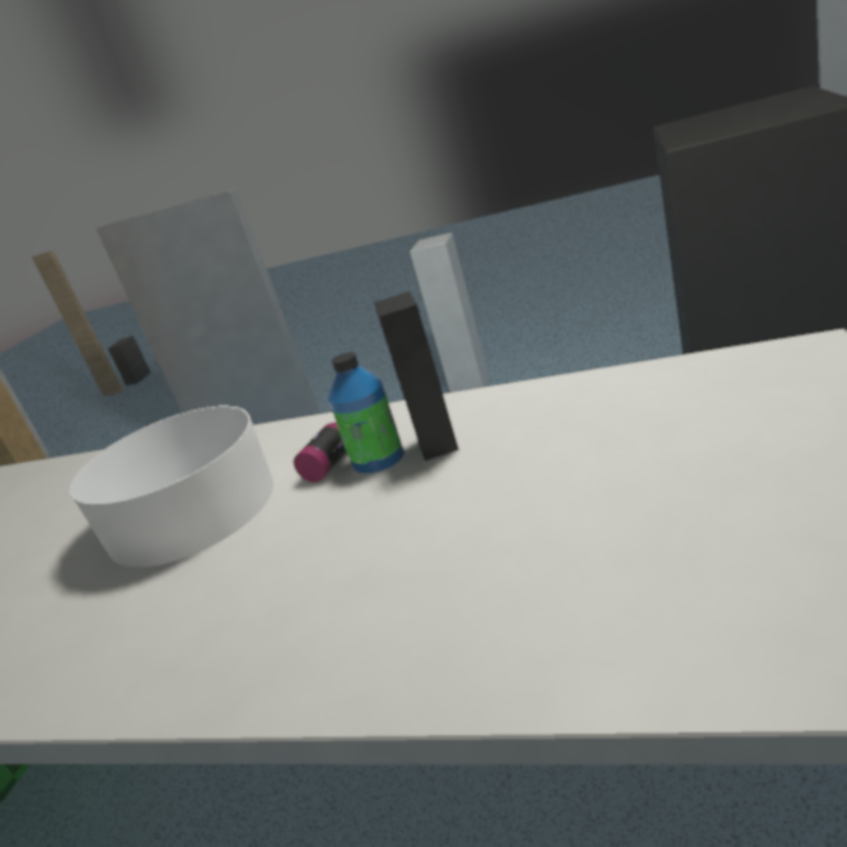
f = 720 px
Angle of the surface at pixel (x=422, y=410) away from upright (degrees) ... 0°
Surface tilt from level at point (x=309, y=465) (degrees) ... 90°
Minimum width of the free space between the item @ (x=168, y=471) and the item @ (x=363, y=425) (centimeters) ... 10.2cm
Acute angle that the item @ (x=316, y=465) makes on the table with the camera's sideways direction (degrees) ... 67°
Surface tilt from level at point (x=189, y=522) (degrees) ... 88°
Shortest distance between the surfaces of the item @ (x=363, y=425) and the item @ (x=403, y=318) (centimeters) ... 1.9cm
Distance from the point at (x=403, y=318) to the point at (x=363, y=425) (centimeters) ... 14.0cm
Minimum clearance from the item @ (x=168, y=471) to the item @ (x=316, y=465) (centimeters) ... 3.6cm
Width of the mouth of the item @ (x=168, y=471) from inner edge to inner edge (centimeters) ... 22.1cm
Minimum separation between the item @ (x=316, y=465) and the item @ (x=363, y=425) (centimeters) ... 1.0cm
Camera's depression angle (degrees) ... 25°
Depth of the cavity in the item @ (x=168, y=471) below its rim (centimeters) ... 8.9cm
